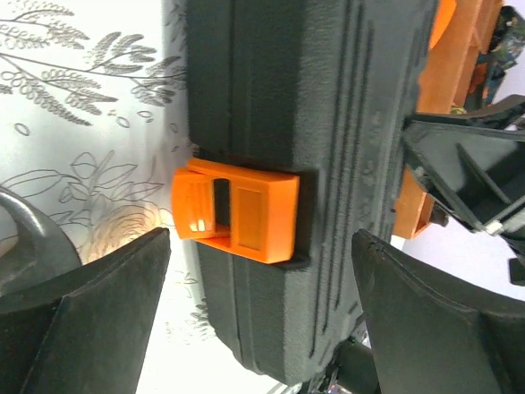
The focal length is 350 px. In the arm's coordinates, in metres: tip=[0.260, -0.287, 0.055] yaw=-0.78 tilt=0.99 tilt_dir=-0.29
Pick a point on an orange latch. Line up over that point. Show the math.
Orange latch: pixel (260, 233)
Spot straight below the gripper: (258, 236)
Error right in the picture ≈ -0.008 m
Error up in the picture ≈ 0.008 m
Picture right, in the arm's axes = (cos(yaw), sin(yaw)) = (cos(-0.78), sin(-0.78)) = (0.711, -0.703)
Picture up, in the arm's axes = (-sin(yaw), cos(yaw)) = (0.703, 0.711)
Move = error right × picture right + error up × picture up = -0.008 × (0.711, -0.703) + 0.008 × (0.703, 0.711) = (0.000, 0.011) m
Goal = tip + move = (0.260, -0.287) + (0.000, 0.011) = (0.260, -0.276) m
Distance to move = √(0.000² + 0.011²) = 0.011 m
Lined up to begin with (within 0.02 m)? 0.011 < 0.02, so yes
